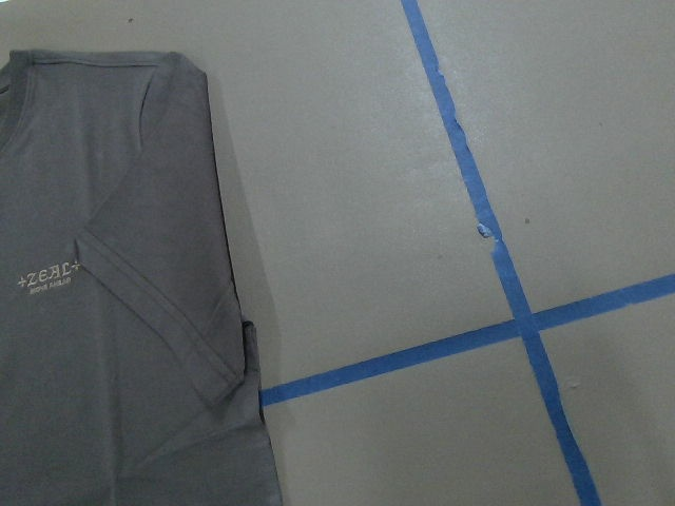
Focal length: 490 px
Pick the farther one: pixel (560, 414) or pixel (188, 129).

pixel (188, 129)

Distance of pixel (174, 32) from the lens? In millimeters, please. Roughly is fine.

390

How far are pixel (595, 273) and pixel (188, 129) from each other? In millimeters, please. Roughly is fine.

285

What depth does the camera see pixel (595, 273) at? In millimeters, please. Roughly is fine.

274

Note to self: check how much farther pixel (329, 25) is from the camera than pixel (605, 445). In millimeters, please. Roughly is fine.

105

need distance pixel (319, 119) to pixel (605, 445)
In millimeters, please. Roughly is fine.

261

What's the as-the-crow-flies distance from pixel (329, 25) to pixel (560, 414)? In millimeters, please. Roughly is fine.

299

